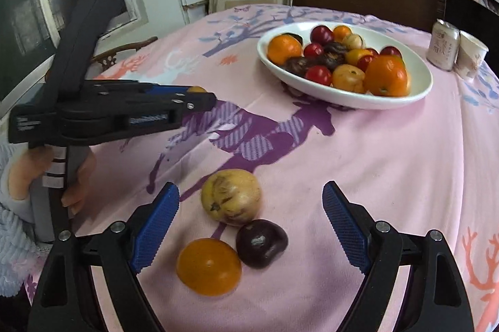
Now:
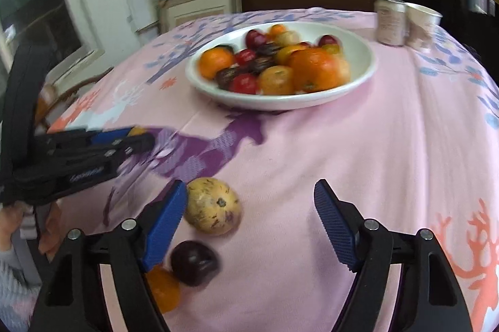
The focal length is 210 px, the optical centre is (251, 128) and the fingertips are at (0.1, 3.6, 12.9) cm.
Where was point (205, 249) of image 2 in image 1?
[278, 228]
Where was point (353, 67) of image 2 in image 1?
[413, 82]
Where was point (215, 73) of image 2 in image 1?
[286, 59]
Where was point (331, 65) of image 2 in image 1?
[404, 75]
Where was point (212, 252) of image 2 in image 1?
[284, 232]
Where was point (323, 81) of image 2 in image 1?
[396, 89]
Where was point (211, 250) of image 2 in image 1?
[280, 231]
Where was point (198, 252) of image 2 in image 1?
[269, 231]
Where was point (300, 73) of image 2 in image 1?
[376, 77]
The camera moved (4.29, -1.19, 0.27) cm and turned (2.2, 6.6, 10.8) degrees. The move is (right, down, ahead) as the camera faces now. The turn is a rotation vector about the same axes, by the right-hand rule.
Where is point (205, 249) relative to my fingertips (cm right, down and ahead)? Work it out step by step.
Match in image 1: (278, 228)
Lens distortion: too large to triangulate
Depth ~ 11.3 cm
Right of the camera ~ -2.9 cm
Down from the camera ~ 7.5 cm
From the fingertips = (right, down, depth) - fingertips = (-2.9, 7.5, 11.3) - (0.1, 3.6, 12.9) = (-3.0, 3.9, -1.6) cm
Between the fingers? no
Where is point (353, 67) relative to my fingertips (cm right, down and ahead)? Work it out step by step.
Match in image 1: (413, 82)
Lens distortion: too large to triangulate
Depth ~ 24.3 cm
Right of the camera ~ 13.3 cm
Down from the camera ~ -8.0 cm
From the fingertips = (right, down, depth) - fingertips = (13.3, -8.0, 24.3) - (0.1, 3.6, 12.9) = (13.2, -11.6, 11.4) cm
Between the fingers? no
